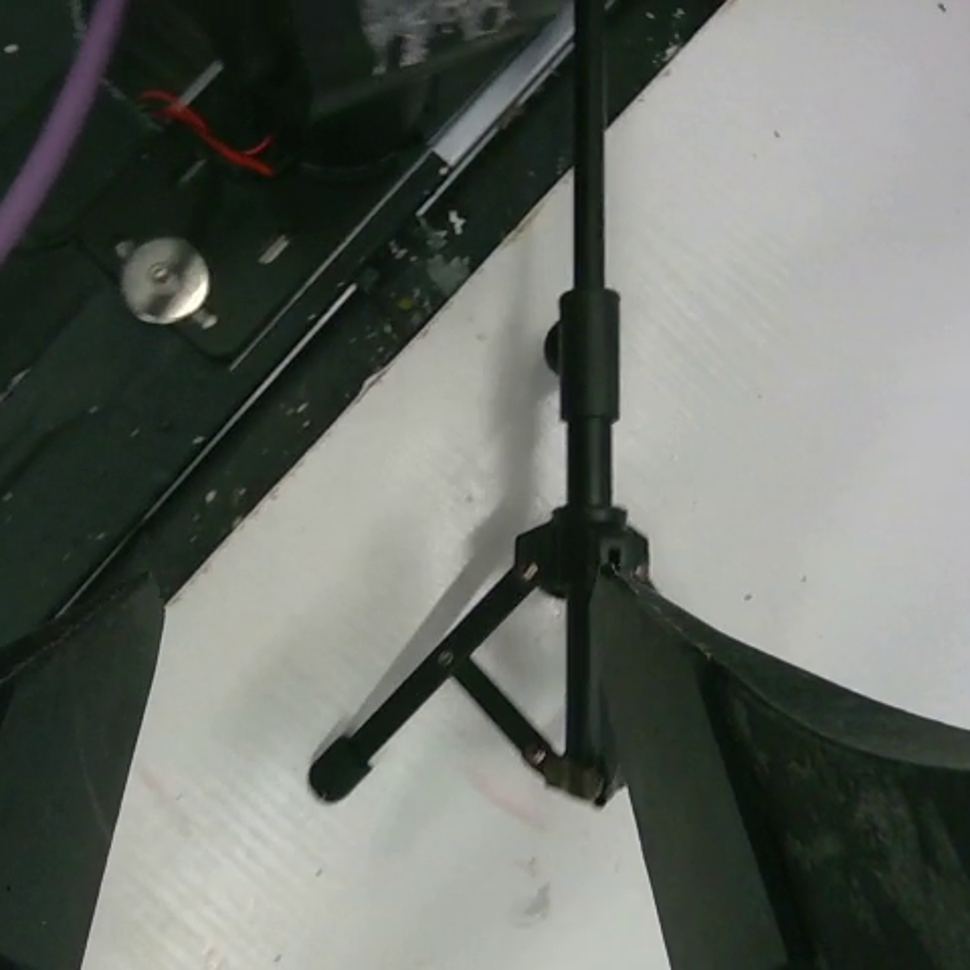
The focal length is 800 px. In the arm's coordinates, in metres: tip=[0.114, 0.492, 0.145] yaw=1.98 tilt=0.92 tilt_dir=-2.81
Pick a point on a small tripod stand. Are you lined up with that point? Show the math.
Small tripod stand: at (560, 556)
Where the gripper would land if lowered vertically: (350, 561)
Offset right in the image ≈ 0.060 m
Offset up in the image ≈ 0.003 m
Image right, in the arm's axes = (cos(yaw), sin(yaw)) = (cos(1.98), sin(1.98)) = (-0.398, 0.917)
Image up, in the arm's axes = (-sin(yaw), cos(yaw)) = (-0.917, -0.398)
Move = offset right × image right + offset up × image up = 0.060 × (-0.398, 0.917) + 0.003 × (-0.917, -0.398) = (-0.027, 0.054) m
Target = tip + move = (0.114, 0.492) + (-0.027, 0.054) = (0.087, 0.546) m
Length of the move = √((-0.027)² + 0.054²) = 0.060 m
Lined up (within 0.02 m)? 0.060 ≥ 0.02, so no
